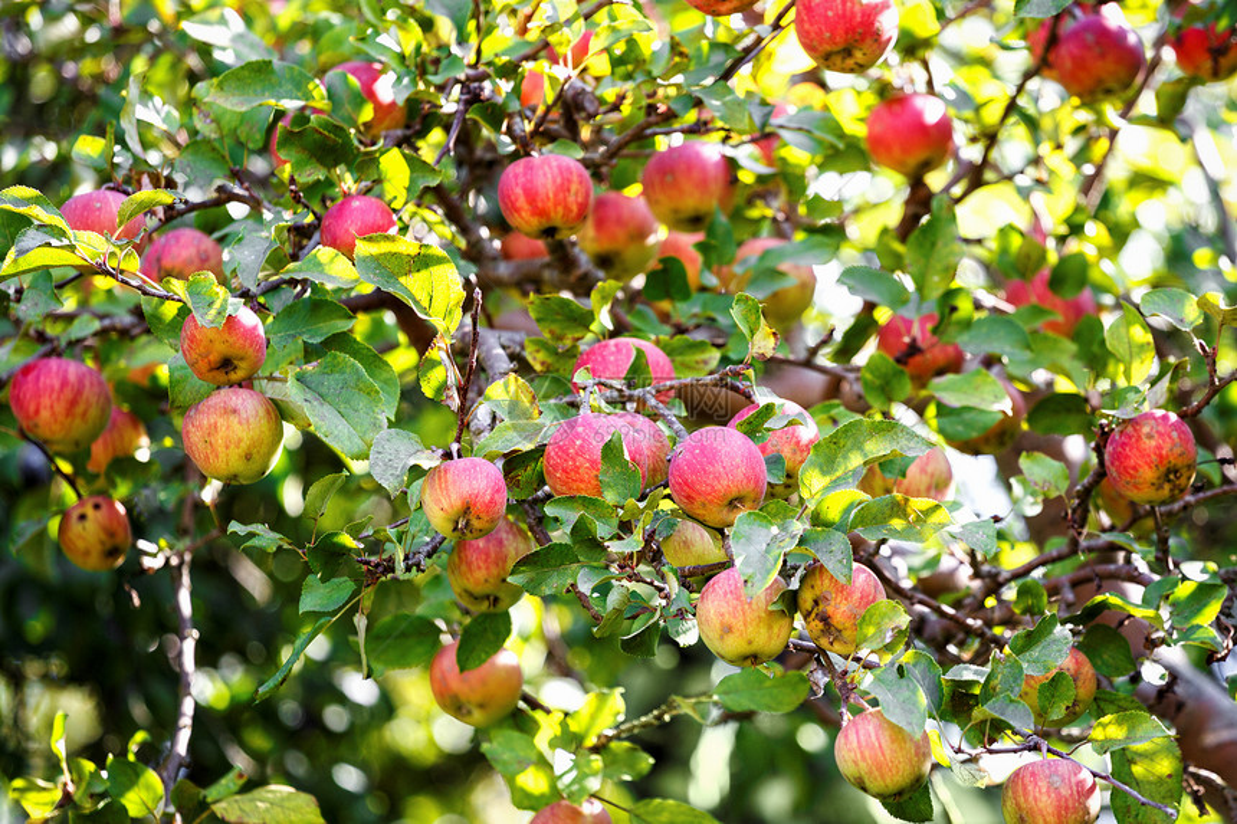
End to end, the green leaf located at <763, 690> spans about 6.1cm.
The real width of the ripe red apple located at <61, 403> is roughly 6.5cm.
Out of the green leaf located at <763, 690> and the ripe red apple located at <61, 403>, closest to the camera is the green leaf.
